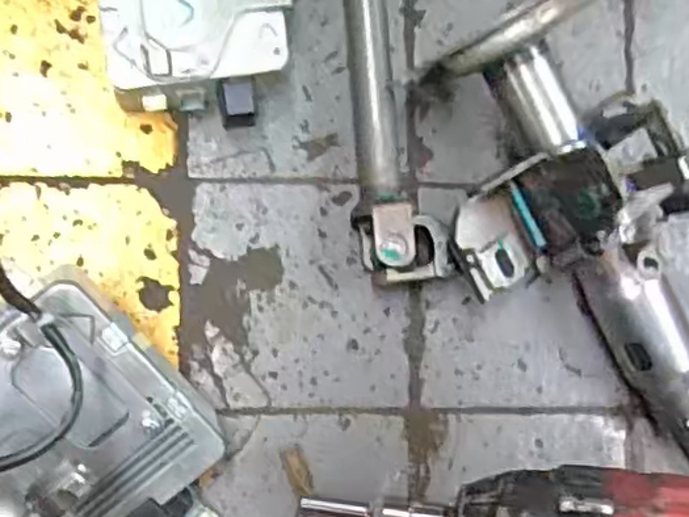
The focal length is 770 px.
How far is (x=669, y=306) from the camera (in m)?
0.518

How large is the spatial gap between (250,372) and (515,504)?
190 mm

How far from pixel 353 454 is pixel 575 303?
0.182 metres

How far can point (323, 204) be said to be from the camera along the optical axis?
0.517 m

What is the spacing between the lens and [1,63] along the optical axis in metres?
0.491

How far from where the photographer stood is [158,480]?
1.371 ft

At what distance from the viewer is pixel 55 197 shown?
48.4cm

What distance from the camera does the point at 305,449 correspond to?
490 millimetres

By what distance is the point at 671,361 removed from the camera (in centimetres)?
51.9

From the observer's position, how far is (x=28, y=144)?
1.594 feet

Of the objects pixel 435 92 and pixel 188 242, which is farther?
pixel 435 92

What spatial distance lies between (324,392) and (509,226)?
156 mm

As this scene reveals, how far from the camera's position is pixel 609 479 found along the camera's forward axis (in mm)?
379

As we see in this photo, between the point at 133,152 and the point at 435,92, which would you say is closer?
the point at 133,152

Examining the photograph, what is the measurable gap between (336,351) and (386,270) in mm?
63

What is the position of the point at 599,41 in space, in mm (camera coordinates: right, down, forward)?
(170, -145, 581)

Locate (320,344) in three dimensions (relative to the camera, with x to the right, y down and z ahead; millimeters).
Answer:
(-17, 57, 504)

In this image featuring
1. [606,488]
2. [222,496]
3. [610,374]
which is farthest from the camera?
[610,374]

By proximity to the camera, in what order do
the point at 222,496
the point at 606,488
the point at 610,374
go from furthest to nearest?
the point at 610,374 → the point at 222,496 → the point at 606,488

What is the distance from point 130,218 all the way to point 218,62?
112 mm

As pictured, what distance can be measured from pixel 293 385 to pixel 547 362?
17.4 centimetres

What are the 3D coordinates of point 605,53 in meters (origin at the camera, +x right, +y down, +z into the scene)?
(0.175, -0.137, 0.581)
